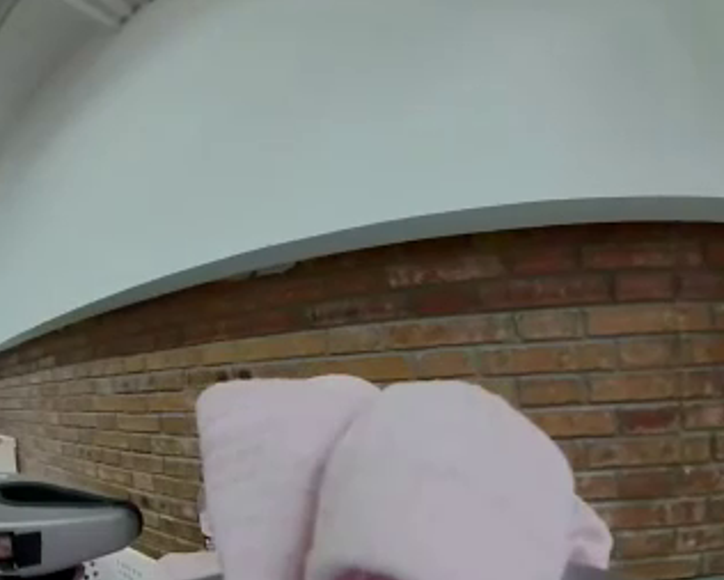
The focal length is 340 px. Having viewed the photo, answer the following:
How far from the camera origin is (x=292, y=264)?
0.778m

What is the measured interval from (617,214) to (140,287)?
0.996m

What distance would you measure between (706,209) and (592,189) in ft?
0.678

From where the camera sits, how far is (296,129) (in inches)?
26.48

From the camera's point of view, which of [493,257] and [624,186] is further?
[493,257]

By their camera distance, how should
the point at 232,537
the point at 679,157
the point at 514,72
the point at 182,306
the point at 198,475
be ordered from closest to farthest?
1. the point at 232,537
2. the point at 679,157
3. the point at 514,72
4. the point at 198,475
5. the point at 182,306

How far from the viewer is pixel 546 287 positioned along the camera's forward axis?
0.558 m

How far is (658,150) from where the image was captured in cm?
41.0

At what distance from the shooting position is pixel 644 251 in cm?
50.0

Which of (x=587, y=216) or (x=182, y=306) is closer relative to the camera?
(x=587, y=216)

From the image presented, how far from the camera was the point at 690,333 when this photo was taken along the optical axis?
438 mm

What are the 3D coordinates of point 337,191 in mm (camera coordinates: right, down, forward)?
(-42, -166, 600)

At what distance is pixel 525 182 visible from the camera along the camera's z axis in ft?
1.570

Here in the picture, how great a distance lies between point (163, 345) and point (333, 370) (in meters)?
0.540

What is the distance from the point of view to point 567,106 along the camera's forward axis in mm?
480

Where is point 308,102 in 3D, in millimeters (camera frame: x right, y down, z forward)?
(-110, -370, 679)

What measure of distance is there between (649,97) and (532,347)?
1.524 ft

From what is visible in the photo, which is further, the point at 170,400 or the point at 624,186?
the point at 170,400

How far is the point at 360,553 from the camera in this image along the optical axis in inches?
2.11

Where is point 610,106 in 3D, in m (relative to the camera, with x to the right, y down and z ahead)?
(0.368, -0.310, 0.452)

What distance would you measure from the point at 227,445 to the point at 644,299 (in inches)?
25.88

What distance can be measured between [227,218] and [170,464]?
0.669m

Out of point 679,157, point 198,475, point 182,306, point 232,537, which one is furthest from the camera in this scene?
point 182,306
